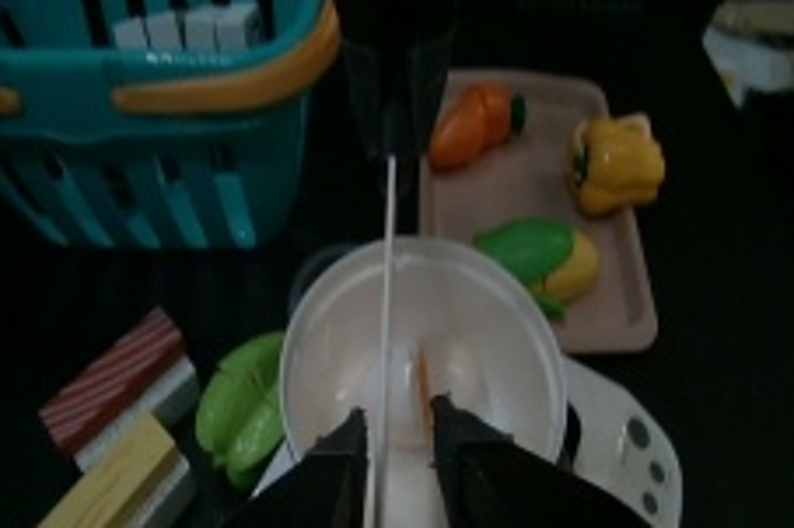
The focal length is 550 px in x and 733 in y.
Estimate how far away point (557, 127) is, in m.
0.434
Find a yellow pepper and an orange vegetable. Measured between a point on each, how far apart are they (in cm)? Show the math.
Yellow pepper: pixel (613, 162), depth ≈ 35.6 cm
Orange vegetable: pixel (484, 117), depth ≈ 39.3 cm
Gap across the image ≈ 8.4 cm
Depth gap = 39.3 - 35.6 = 3.7 cm
Straight-line distance = sqrt(gap across the image^2 + depth gap^2) = sqrt(8.4^2 + 3.7^2) = 9.2 cm
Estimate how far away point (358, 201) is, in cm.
40.0
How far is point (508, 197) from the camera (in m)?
0.400
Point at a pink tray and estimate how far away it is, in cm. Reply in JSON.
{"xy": [526, 176], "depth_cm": 41.0}
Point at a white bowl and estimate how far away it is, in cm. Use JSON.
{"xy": [484, 340], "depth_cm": 25.0}
